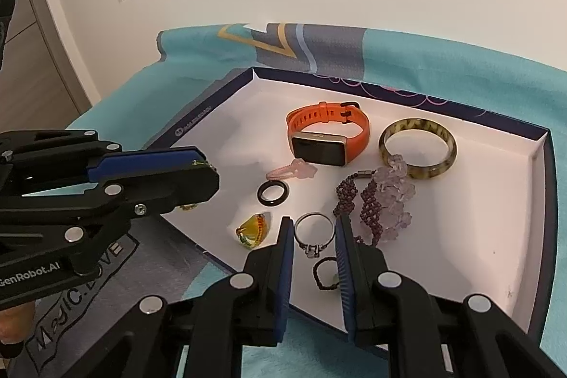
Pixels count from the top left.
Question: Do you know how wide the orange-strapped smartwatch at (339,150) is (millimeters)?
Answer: Roughly 61 millimeters.

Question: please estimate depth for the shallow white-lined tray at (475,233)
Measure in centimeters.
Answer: The shallow white-lined tray at (475,233) sits about 16.2 centimeters away.

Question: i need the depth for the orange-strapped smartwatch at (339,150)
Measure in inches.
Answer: The depth is 8.3 inches.

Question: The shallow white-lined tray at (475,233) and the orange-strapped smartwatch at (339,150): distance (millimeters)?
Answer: My estimate is 111 millimeters.

